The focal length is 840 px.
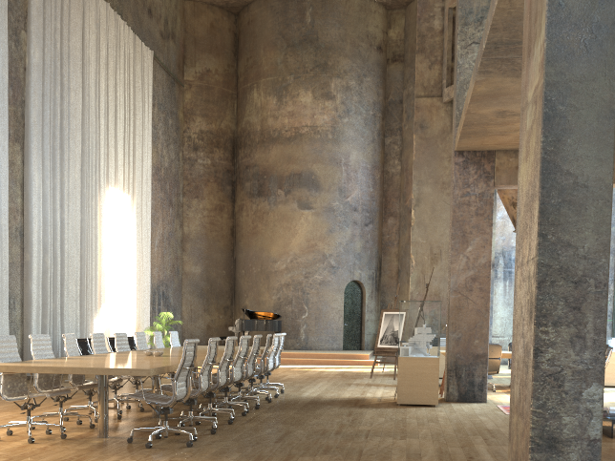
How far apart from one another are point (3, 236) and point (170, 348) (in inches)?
168

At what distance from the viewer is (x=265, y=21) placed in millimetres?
28346

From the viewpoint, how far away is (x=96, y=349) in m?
10.6

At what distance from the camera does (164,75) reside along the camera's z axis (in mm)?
26149

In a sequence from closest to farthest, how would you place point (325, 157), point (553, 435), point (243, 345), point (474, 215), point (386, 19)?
point (553, 435), point (243, 345), point (474, 215), point (325, 157), point (386, 19)

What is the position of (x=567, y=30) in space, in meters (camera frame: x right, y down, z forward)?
(1.62, -1.23, 5.69)

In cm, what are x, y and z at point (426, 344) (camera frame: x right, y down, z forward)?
(338, 321, 2388)

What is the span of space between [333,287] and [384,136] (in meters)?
5.52

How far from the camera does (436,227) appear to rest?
2023cm

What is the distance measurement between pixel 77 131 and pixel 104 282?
11.8ft

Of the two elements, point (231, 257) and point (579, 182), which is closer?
point (579, 182)

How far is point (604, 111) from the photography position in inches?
221

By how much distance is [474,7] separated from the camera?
1361 cm

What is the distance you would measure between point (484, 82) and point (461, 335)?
4622mm

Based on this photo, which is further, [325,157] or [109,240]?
[325,157]

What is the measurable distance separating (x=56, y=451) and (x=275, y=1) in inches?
903

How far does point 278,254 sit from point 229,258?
241 centimetres

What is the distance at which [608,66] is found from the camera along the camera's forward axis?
5.63 meters

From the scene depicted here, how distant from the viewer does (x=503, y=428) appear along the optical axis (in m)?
9.73

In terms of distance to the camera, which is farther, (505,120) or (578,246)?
(505,120)

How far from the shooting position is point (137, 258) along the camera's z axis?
22499mm

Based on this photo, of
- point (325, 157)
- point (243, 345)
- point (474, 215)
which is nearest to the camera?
point (243, 345)

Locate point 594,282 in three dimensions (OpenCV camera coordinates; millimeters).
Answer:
(1823, 337, 5488)
